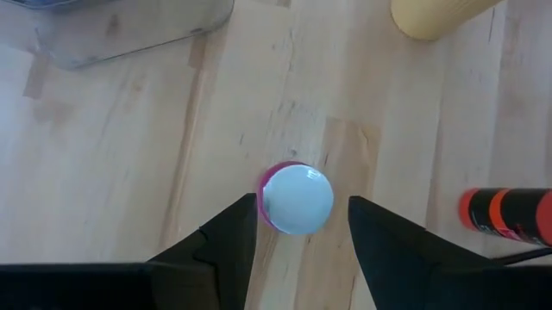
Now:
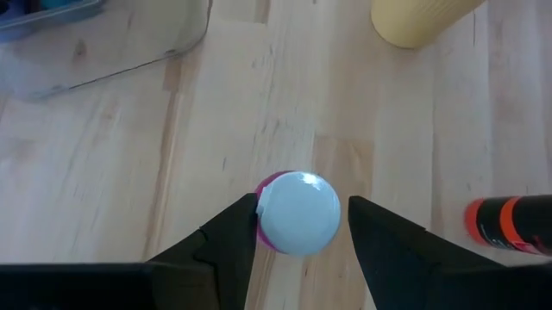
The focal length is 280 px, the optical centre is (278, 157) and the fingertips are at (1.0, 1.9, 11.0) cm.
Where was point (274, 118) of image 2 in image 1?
[290, 99]
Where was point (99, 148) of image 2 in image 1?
[129, 117]
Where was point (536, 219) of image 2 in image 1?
[523, 210]
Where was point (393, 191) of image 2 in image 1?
[395, 176]
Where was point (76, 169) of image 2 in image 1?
[108, 134]
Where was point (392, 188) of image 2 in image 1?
[395, 172]
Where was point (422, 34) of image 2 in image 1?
[438, 29]
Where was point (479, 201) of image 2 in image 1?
[473, 190]
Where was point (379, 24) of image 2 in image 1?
[399, 16]
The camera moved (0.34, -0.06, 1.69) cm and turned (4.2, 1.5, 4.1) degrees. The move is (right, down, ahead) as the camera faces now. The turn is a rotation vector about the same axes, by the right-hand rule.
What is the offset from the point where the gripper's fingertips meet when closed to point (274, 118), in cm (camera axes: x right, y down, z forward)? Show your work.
Same point in image 1: (290, 99)
Lens distortion: small
Corrected for the turn = (290, 99) rotated by (-4.2, -1.5, -4.1) degrees = (279, 120)
Parallax in x = 279 - 274 = 5 px, too small to triangulate
Depth ≈ 19.8 cm
Right of the camera = (x - centre x) · depth / focal length = (274 - 278) · 19.8 / 280 = -0.3 cm
Down from the camera = (y - centre y) · depth / focal length = (118 - 157) · 19.8 / 280 = -2.8 cm
Offset = (right, down, depth) - fingertips = (-0.3, -2.8, 19.8) - (1.0, 1.9, 11.0) = (-1.3, -4.7, 8.8) cm
Is that point where the fingertips would close? no
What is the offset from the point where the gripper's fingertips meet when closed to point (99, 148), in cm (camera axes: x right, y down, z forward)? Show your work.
Same point in image 1: (129, 117)
Lens distortion: small
Corrected for the turn = (129, 117) rotated by (-4.2, -1.5, -4.1) degrees = (119, 148)
Parallax in x = 119 - 99 = 20 px
Pixels from centre = 119 - 278 = -159 px
Depth = (focal length · move right - pixels from centre · move ahead) / parallax = (280 · 0.34 - (-159) · 1.69) / 20 = (95.2 - (-268.71)) / 20 = 363.91 / 20 = 18.2 cm
Right of the camera = (x - centre x) · depth / focal length = (99 - 278) · 18.2 / 280 = -11.6 cm
Down from the camera = (y - centre y) · depth / focal length = (148 - 157) · 18.2 / 280 = -0.6 cm
Offset = (right, down, depth) - fingertips = (-11.6, -0.6, 18.2) - (1.0, 1.9, 11.0) = (-12.6, -2.5, 7.2) cm
Is that point where the fingertips would close? no
